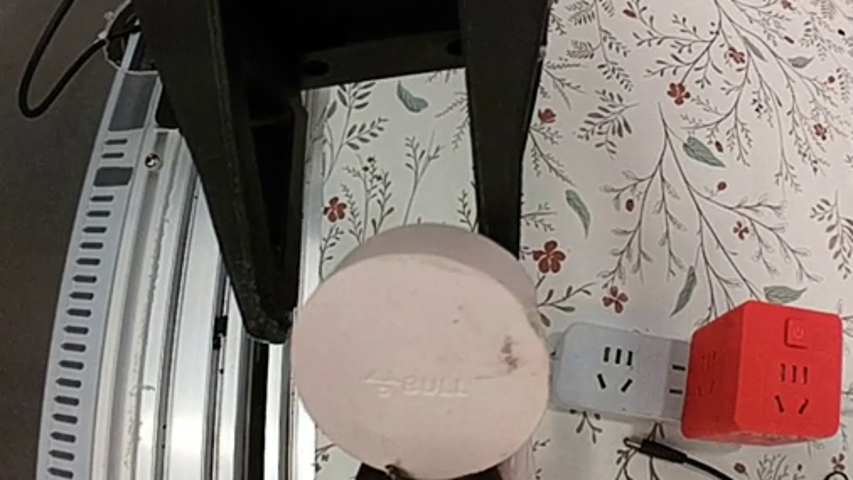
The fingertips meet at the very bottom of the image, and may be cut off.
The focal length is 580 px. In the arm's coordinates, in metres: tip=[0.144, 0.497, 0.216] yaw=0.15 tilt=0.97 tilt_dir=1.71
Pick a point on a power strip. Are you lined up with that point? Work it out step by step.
Power strip: pixel (622, 374)
Spot straight below the gripper: (427, 457)
Gap right in the image: about 0.101 m
Gap up in the image: about 0.038 m
Image right, in the arm's axes = (cos(yaw), sin(yaw)) = (cos(0.15), sin(0.15)) = (0.989, 0.149)
Image up, in the arm's axes = (-sin(yaw), cos(yaw)) = (-0.149, 0.989)
Move = gap right * image right + gap up * image up = 0.101 * (0.989, 0.149) + 0.038 * (-0.149, 0.989) = (0.094, 0.053) m
New position = tip + move = (0.144, 0.497) + (0.094, 0.053) = (0.238, 0.550) m
Distance to move = sqrt(0.094^2 + 0.053^2) = 0.108 m
Lined up (within 0.02 m)? 0.108 >= 0.02, so no
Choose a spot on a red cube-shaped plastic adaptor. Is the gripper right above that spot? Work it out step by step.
Red cube-shaped plastic adaptor: pixel (764, 362)
Spot straight below the gripper: (427, 457)
Gap right in the image: about 0.148 m
Gap up in the image: about 0.026 m
Image right, in the arm's axes = (cos(yaw), sin(yaw)) = (cos(0.15), sin(0.15)) = (0.989, 0.149)
Image up, in the arm's axes = (-sin(yaw), cos(yaw)) = (-0.149, 0.989)
Move = gap right * image right + gap up * image up = 0.148 * (0.989, 0.149) + 0.026 * (-0.149, 0.989) = (0.142, 0.048) m
New position = tip + move = (0.144, 0.497) + (0.142, 0.048) = (0.286, 0.545) m
Distance to move = sqrt(0.142^2 + 0.048^2) = 0.150 m
Lined up (within 0.02 m)? 0.150 >= 0.02, so no
